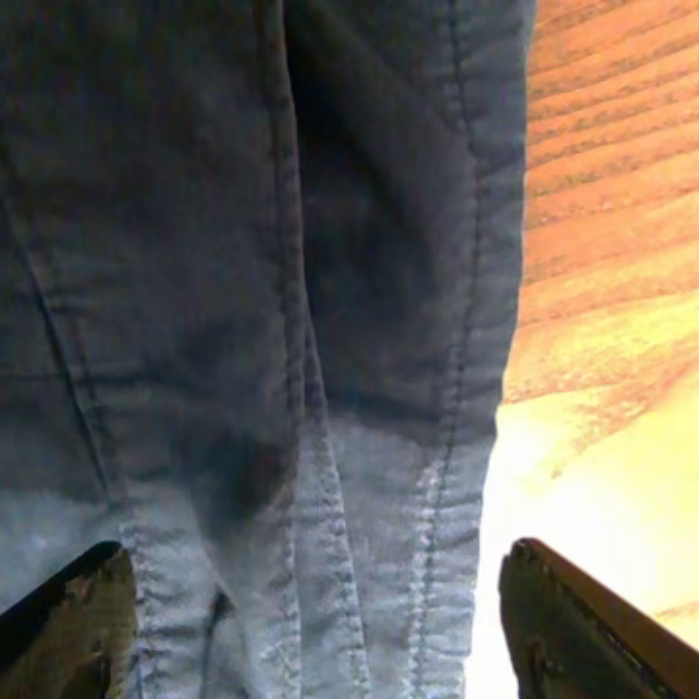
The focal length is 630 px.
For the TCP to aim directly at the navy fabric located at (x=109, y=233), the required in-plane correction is 1.4in left and 1.7in up.
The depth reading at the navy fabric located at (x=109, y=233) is 4.2in.
